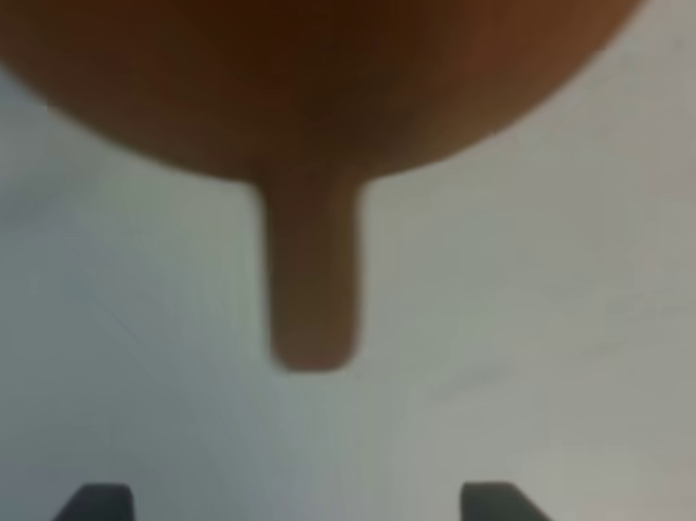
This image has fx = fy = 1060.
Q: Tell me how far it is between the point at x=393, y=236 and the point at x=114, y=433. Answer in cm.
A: 7.1 cm
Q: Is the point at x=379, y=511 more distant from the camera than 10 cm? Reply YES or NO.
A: YES
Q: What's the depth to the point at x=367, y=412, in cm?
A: 21.8 cm
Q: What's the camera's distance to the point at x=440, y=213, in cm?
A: 19.2 cm
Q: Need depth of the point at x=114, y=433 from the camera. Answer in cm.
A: 21.4 cm
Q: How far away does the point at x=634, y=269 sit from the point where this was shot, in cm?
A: 20.5 cm
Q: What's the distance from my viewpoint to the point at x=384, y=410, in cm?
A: 21.8 cm
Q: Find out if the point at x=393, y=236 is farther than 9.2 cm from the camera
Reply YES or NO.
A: YES
